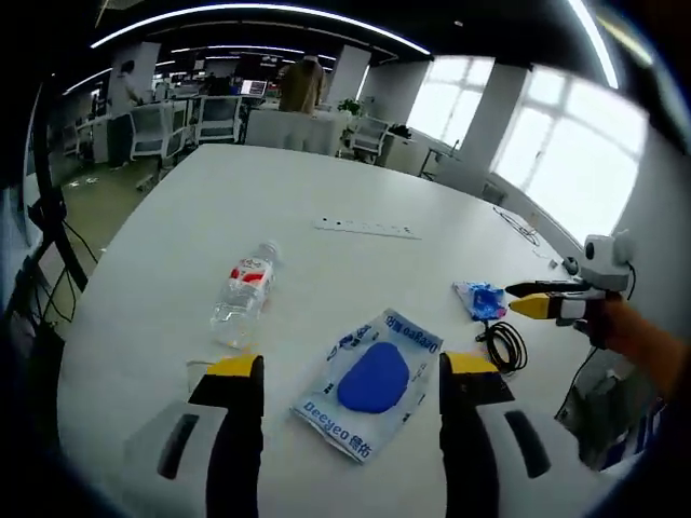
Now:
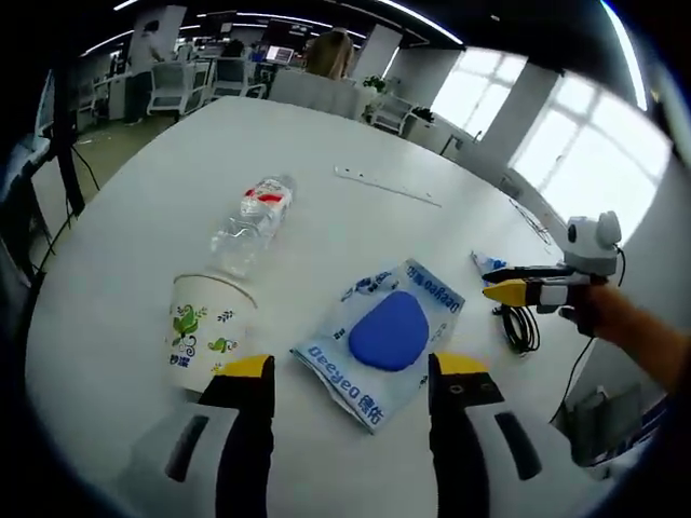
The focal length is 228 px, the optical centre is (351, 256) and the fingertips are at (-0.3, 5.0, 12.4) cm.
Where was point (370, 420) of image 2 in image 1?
[361, 454]
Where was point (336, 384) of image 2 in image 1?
[328, 431]
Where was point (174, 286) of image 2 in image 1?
[187, 369]
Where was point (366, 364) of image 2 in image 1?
[354, 410]
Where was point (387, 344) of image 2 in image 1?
[371, 391]
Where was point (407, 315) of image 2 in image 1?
[388, 363]
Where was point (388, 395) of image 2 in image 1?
[374, 433]
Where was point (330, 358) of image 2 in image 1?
[322, 410]
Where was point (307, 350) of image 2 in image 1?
[302, 406]
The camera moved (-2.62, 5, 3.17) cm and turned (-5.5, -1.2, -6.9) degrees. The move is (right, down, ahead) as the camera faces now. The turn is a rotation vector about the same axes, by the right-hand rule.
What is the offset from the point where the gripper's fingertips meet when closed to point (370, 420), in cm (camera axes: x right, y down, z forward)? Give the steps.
Match in image 1: (361, 454)
Lens distortion: too large to triangulate
Estimated depth ≈ 15.3 cm
Right of the camera ≈ 1.6 cm
Down from the camera ≈ 13.6 cm
From the fingertips = (right, down, depth) - fingertips = (1.6, 13.6, 15.3) - (-0.3, 5.0, 12.4) = (1.9, 8.6, 2.9) cm
Between the fingers? no
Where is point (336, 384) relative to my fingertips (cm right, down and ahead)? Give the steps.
Match in image 1: (328, 431)
Lens distortion: too large to triangulate
Estimated depth ≈ 16.0 cm
Right of the camera ≈ -1.2 cm
Down from the camera ≈ 10.2 cm
From the fingertips = (right, down, depth) - fingertips = (-1.2, 10.2, 16.0) - (-0.3, 5.0, 12.4) = (-0.9, 5.2, 3.6) cm
Between the fingers? no
